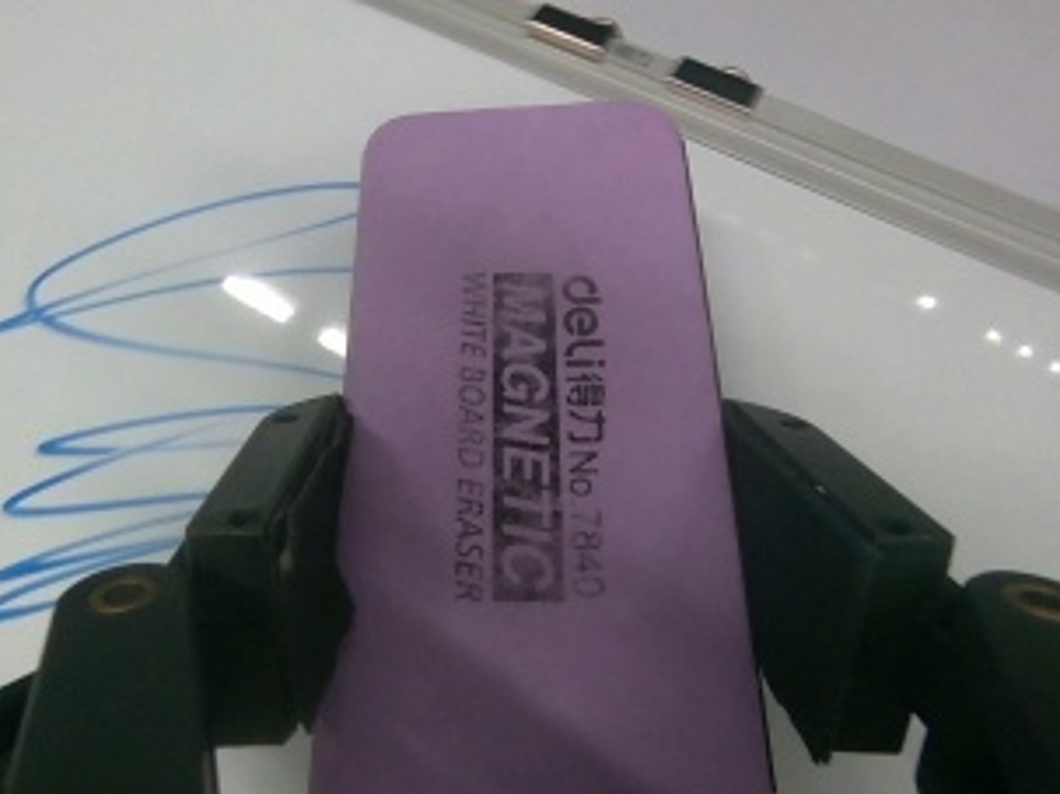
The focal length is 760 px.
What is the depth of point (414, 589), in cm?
8.2
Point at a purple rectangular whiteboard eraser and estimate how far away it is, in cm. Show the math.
Location: (540, 708)
Endpoints: (348, 472), (725, 472)
Span in the image = 725 - 348 = 377 px
True span ≈ 4.2 cm
Distance from the camera = focal length * true span / span in the image = 760 * 4.2 / 377 = 8.5 cm
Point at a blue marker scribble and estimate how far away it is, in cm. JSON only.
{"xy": [131, 299], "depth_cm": 14.3}
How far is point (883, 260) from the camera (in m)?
0.144
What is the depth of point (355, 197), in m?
0.152
